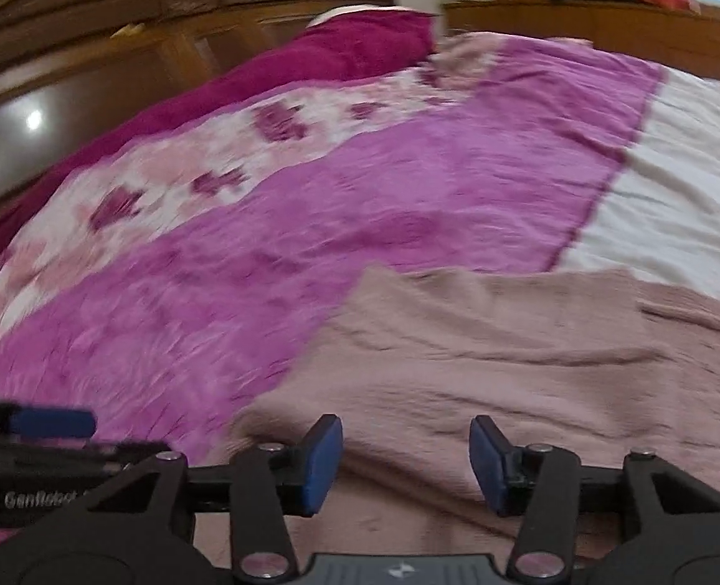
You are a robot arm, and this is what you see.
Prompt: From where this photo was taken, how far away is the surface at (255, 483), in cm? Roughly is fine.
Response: 8 cm

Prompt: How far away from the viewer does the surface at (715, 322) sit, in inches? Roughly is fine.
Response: 10 in

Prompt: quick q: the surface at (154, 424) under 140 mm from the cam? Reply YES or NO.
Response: NO

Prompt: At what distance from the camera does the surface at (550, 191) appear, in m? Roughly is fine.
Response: 0.48 m

